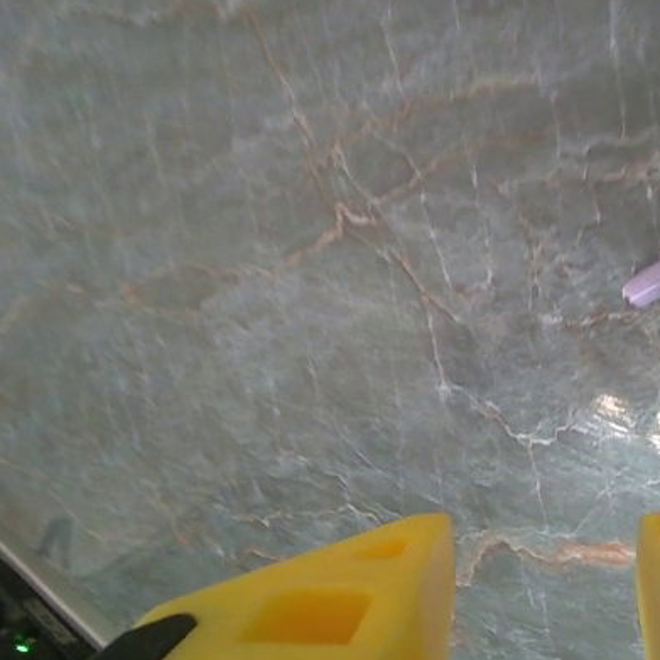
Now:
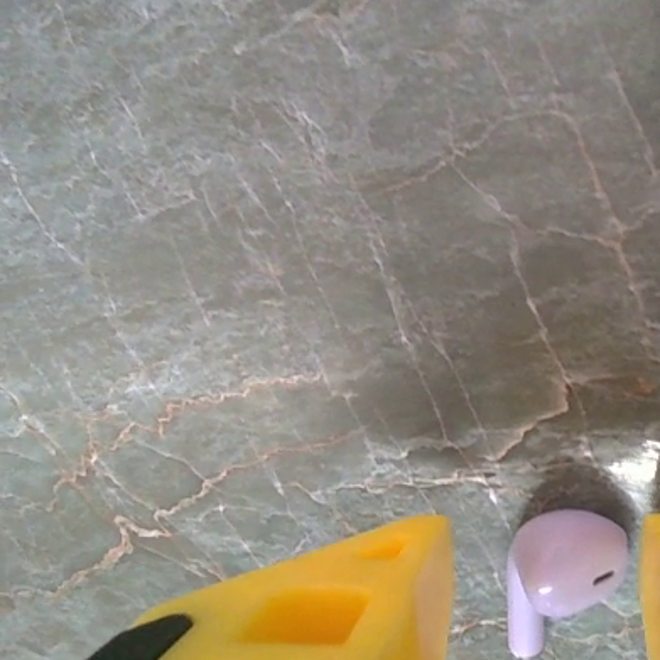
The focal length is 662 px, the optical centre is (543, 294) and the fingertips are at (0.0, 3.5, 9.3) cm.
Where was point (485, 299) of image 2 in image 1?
out of view
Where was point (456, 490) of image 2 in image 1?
[620, 186]
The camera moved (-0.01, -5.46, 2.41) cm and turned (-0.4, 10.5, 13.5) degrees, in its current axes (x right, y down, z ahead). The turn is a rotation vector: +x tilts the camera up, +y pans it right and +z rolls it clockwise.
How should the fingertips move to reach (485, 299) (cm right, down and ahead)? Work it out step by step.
Same point in image 1: out of view, so can't triangulate
Depth by eye ≈ 9.4 cm
Right of the camera = (x - centre x) * depth / focal length = (485 - 543) * 9.4 / 662 = -0.8 cm
Down from the camera = (y - centre y) * depth / focal length = (299 - 294) * 9.4 / 662 = 0.1 cm
Offset = (right, down, depth) - fingertips = (-0.8, 0.1, 9.4) - (0.0, 3.5, 9.3) = (-0.8, -3.4, 0.1) cm
Between the fingers? no
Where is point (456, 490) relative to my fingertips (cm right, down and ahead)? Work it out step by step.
Same point in image 1: (620, 186)
Lens distortion: small
Without the rotation = (620, 186) rotated by (0.4, -10.5, -13.5) degrees = (472, 181)
Parallax in y = 181 - 490 = -309 px
Pixels from centre = 181 - 294 = -113 px
Depth = (focal length * move down - pixels from centre * move ahead) / parallax = (662 * (-5.46) - (-113) * 2.41) / (-309) = (-3614.52 - (-272.33)) / (-309) = -3342.19 / (-309) = 10.8 cm
Right of the camera = (x - centre x) * depth / focal length = (456 - 543) * 10.8 / 662 = -1.4 cm
Down from the camera = (y - centre y) * depth / focal length = (490 - 294) * 10.8 / 662 = 3.2 cm
Offset = (right, down, depth) - fingertips = (-1.4, 3.2, 10.8) - (0.0, 3.5, 9.3) = (-1.4, -0.3, 1.5) cm
Between the fingers? maybe
